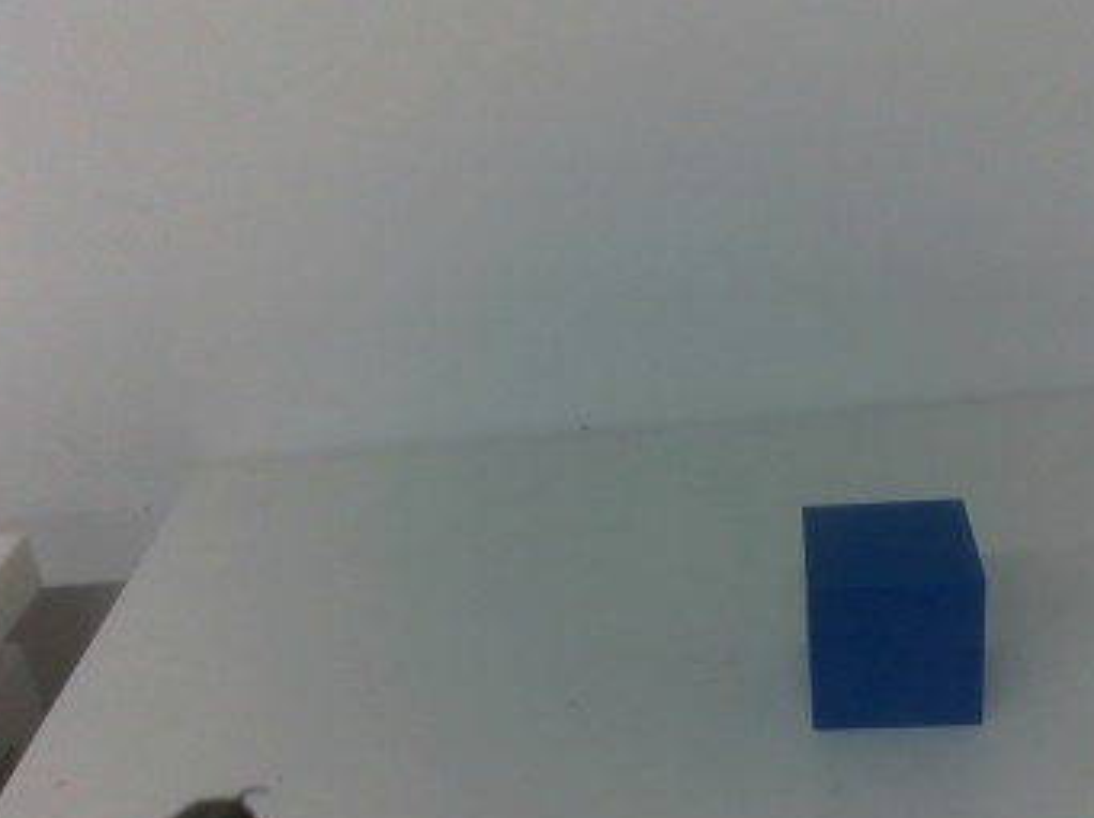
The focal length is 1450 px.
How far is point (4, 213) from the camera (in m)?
0.59
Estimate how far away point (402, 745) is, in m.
0.45
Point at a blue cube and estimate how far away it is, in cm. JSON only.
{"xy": [893, 556], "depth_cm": 41.4}
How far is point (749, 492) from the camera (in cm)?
57.6
